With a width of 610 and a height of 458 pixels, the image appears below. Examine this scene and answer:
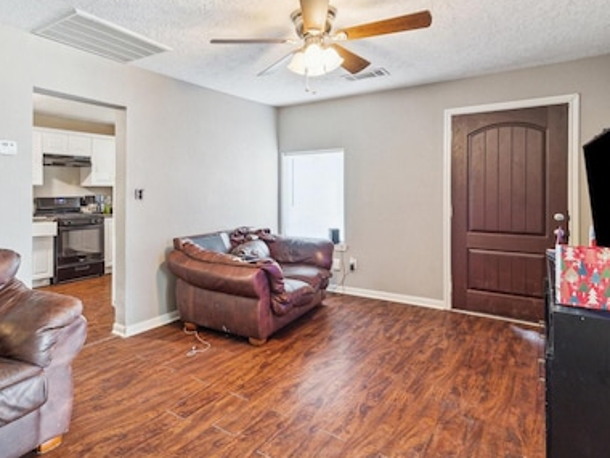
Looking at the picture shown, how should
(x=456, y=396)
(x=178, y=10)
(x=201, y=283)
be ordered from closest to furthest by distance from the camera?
(x=178, y=10) < (x=456, y=396) < (x=201, y=283)

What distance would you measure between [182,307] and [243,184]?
1.86 m

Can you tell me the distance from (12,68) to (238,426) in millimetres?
2811

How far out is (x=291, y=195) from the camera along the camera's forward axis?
18.6ft

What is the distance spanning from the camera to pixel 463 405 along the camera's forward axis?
2.72 metres

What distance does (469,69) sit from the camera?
13.6 ft

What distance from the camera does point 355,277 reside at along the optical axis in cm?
518

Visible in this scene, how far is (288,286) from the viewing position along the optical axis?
363cm

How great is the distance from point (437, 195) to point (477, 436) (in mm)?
2755

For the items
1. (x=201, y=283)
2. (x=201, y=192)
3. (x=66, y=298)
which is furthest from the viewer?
(x=201, y=192)

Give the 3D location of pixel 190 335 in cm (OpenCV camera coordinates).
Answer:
(-109, 96, 355)

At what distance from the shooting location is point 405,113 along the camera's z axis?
15.5ft

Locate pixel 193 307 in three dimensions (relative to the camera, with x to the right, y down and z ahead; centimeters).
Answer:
(-107, 72, 358)

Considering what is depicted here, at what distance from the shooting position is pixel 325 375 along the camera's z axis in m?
2.97

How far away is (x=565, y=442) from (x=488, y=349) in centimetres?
180

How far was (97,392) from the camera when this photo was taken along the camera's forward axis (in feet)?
7.94

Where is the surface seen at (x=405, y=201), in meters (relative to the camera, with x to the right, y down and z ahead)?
(1.07, -0.35, 4.84)

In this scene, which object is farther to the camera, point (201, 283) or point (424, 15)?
point (201, 283)

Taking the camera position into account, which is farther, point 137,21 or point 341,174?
point 341,174

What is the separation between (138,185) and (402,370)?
265 centimetres

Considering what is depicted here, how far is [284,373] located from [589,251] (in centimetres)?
191

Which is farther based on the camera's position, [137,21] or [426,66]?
[426,66]

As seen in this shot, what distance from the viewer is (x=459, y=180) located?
4.56 meters
